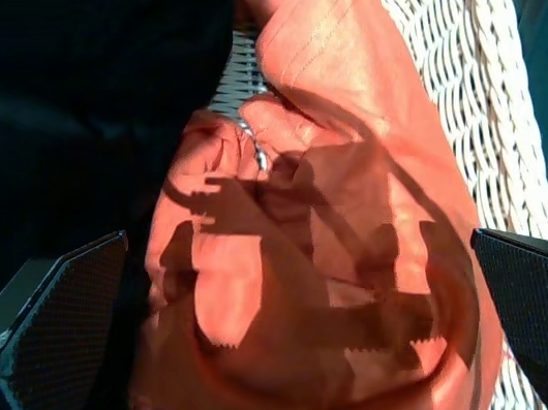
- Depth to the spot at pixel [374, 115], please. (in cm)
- Looks like 16.4cm.
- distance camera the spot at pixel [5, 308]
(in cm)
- About 6.7cm from the camera.
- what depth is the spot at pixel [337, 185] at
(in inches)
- 6.4in, roughly.
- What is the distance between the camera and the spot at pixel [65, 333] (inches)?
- The depth is 2.9in.
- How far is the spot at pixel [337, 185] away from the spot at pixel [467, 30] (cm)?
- Estimated: 8.4cm.
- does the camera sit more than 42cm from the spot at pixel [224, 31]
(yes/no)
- no
